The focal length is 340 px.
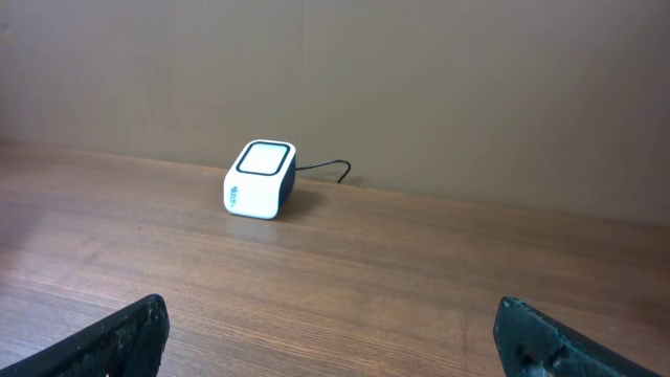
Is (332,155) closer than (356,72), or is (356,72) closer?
(356,72)

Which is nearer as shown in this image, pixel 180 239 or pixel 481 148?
pixel 180 239

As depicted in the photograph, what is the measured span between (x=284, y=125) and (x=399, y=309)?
41.6 cm

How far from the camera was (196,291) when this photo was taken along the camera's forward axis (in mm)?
372

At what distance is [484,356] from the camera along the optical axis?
0.308 metres

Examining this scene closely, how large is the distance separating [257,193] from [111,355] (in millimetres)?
441

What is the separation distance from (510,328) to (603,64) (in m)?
0.583

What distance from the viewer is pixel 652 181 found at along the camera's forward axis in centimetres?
53.7

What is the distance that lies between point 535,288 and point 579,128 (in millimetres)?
295

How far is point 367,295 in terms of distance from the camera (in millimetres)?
376

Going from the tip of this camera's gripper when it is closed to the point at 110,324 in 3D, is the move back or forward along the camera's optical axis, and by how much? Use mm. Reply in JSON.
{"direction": "back", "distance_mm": 22}

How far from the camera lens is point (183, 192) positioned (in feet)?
1.968

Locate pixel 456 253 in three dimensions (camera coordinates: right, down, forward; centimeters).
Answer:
(16.9, 9.0, 45.7)

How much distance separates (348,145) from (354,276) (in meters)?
0.295

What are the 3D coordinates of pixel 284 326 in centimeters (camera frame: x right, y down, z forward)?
(-4.7, 13.7, 33.3)

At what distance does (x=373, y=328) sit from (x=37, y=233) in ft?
1.555

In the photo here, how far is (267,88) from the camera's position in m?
0.631

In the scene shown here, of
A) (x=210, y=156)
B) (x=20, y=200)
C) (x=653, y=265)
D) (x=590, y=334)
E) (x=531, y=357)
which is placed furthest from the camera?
(x=210, y=156)

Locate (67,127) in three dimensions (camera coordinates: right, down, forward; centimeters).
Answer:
(-60.6, -13.8, 77.1)

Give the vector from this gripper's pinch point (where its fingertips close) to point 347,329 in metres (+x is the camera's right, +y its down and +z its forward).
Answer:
(0.015, 0.104, 0.237)

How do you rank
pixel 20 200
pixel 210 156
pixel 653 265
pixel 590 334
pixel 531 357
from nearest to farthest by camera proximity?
pixel 531 357 → pixel 590 334 → pixel 653 265 → pixel 20 200 → pixel 210 156

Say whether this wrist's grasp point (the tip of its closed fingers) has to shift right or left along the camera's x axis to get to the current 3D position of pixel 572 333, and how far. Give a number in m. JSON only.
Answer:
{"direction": "right", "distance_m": 0.050}

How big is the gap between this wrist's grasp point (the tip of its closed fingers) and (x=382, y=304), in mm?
290

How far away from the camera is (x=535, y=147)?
0.560 m

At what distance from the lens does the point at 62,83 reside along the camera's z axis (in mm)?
729

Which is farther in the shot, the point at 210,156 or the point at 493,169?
the point at 210,156

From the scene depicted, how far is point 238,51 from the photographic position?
2.025 ft
